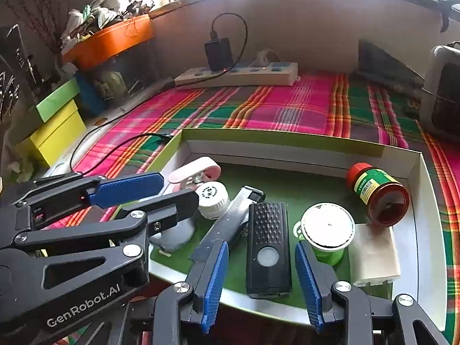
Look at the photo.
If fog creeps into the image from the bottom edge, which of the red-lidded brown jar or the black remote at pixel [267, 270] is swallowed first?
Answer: the black remote
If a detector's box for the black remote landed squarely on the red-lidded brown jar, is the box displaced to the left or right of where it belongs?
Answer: right
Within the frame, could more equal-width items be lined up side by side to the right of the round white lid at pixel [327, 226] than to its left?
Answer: no
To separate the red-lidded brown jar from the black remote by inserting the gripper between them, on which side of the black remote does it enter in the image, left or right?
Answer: right
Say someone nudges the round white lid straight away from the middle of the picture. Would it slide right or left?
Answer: right
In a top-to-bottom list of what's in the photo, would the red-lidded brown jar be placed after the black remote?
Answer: no
